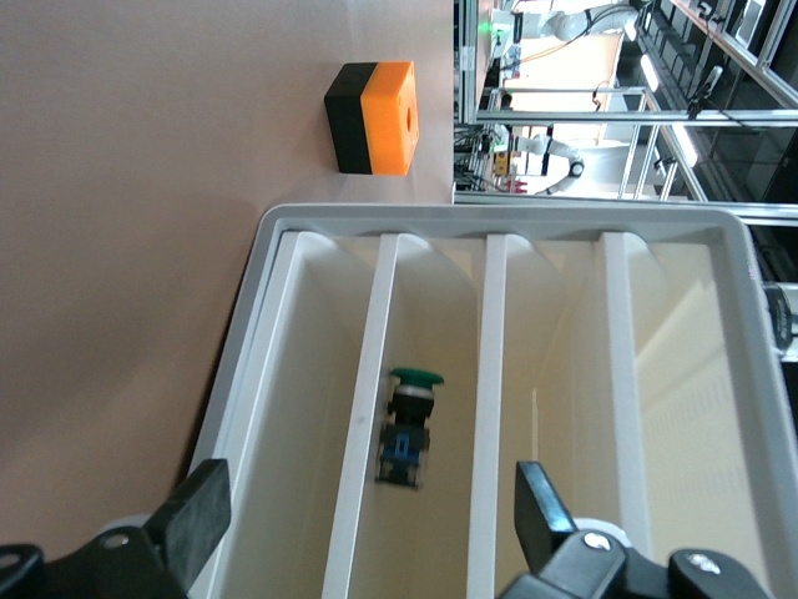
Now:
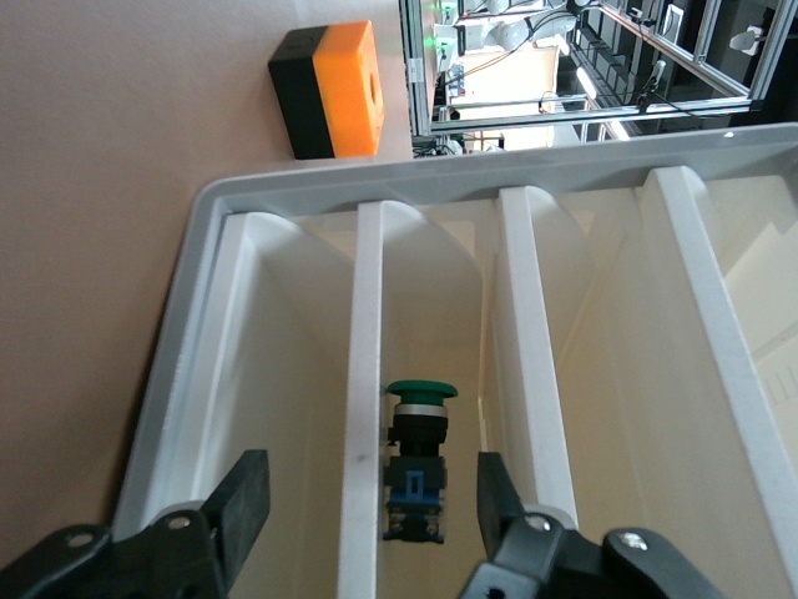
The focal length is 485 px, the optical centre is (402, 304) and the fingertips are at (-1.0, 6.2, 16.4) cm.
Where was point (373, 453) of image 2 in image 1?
[369, 418]
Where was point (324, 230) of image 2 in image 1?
[355, 247]
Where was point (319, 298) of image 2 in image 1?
[348, 297]
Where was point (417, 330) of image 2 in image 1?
[423, 327]
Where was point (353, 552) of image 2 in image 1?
[348, 487]
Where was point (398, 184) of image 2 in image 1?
[412, 222]
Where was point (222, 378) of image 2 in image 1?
[272, 353]
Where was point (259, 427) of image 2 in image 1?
[296, 390]
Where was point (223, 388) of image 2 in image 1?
[273, 361]
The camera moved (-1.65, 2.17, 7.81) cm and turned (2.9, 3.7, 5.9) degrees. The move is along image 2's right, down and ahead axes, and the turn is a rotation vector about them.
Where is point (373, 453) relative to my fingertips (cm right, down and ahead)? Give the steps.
Match in image 1: (369, 418)
Lens distortion: small
Without the rotation = (369, 418) rotated by (-2.9, -3.7, -5.9) degrees = (350, 449)
Parallax in x = 350 - 373 = -23 px
Pixels from centre = 350 - 402 = -52 px
Depth = (focal length * move right - pixels from centre * move ahead) / parallax = (485 * (-1.65) - (-52) * 7.81) / (-23) = (-800.25 - (-406.12)) / (-23) = -394.13 / (-23) = 17.1 cm
Right of the camera = (x - centre x) * depth / focal length = (373 - 402) * 17.1 / 485 = -1.0 cm
Down from the camera = (y - centre y) * depth / focal length = (453 - 304) * 17.1 / 485 = 5.3 cm
From the fingertips = (right, down, depth) - fingertips = (-1.0, 5.3, 17.1) - (-1.0, 6.2, 16.4) = (0.0, -0.9, 0.7) cm
Between the fingers? maybe
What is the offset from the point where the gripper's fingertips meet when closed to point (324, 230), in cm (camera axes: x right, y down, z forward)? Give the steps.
Match in image 1: (355, 247)
Lens distortion: small
Without the rotation = (355, 247) rotated by (-2.9, -3.7, -5.9) degrees = (319, 278)
Parallax in y = 278 - 230 = 48 px
Pixels from centre = 278 - 304 = -26 px
Depth = (focal length * move down - pixels from centre * move ahead) / parallax = (485 * 2.17 - (-26) * 7.81) / 48 = (1052.45 - (-203.06)) / 48 = 1255.51 / 48 = 26.2 cm
Right of the camera = (x - centre x) * depth / focal length = (324 - 402) * 26.2 / 485 = -4.2 cm
Down from the camera = (y - centre y) * depth / focal length = (230 - 304) * 26.2 / 485 = -4.0 cm
From the fingertips = (right, down, depth) - fingertips = (-4.2, -4.0, 26.2) - (-1.0, 6.2, 16.4) = (-3.2, -10.2, 9.8) cm
Between the fingers? no
